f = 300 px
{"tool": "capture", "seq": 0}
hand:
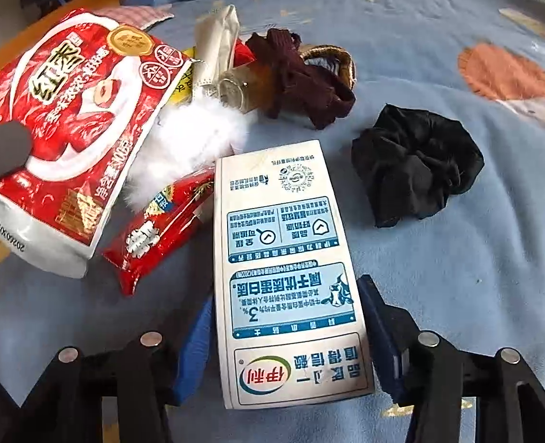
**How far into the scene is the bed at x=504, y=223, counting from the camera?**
12.3 cm

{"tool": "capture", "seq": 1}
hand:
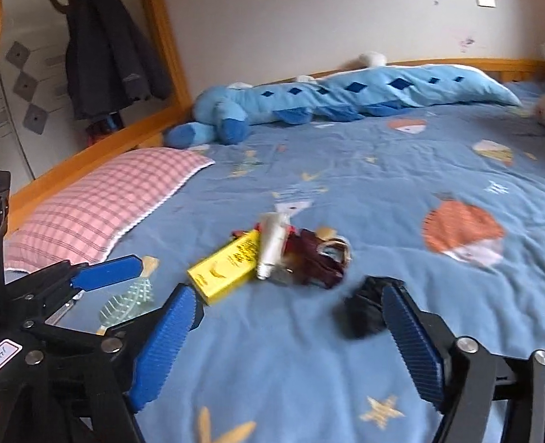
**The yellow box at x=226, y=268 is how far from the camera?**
39.7 cm

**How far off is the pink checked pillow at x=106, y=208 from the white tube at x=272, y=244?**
45.7 cm

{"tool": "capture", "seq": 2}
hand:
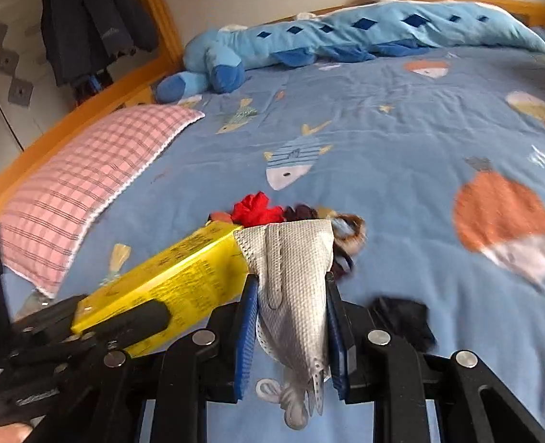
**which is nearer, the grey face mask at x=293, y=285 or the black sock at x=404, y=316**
the grey face mask

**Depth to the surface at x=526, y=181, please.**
28.0 cm

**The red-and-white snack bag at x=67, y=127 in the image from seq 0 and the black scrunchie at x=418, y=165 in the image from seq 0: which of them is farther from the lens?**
the black scrunchie

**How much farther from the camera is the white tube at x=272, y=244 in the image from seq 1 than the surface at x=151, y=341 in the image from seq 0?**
32.1 cm

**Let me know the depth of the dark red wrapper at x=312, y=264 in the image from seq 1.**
36.0 cm

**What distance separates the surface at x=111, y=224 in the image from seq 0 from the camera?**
19.4 cm

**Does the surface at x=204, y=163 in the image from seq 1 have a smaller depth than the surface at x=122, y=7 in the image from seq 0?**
no

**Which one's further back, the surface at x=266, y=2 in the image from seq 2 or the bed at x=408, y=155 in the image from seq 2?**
the surface at x=266, y=2 in the image from seq 2

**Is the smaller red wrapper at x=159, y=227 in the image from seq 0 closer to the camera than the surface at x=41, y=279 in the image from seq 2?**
yes

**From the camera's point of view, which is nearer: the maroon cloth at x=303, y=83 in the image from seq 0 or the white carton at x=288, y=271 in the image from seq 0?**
the white carton

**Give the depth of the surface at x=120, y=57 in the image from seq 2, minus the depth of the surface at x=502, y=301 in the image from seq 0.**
92.6 cm

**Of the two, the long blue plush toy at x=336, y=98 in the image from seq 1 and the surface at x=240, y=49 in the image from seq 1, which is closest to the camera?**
the long blue plush toy at x=336, y=98 in the image from seq 1

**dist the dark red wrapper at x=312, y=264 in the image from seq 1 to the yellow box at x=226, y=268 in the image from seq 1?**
11.9 cm

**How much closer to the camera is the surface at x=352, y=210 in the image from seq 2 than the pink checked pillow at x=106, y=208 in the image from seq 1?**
26.5 cm

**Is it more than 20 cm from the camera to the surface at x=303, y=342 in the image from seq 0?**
no

